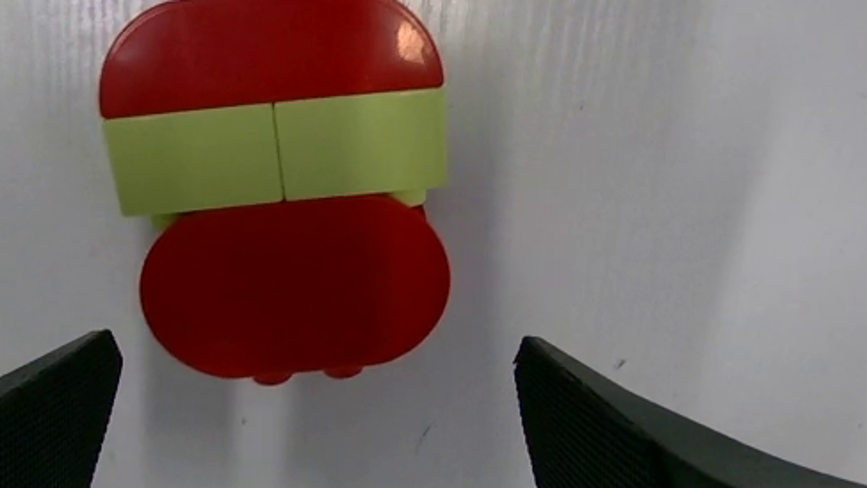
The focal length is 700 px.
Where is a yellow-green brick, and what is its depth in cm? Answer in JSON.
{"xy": [369, 143], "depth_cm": 12.9}
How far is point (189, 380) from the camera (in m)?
0.18
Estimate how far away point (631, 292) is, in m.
0.18
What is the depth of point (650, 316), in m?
0.18
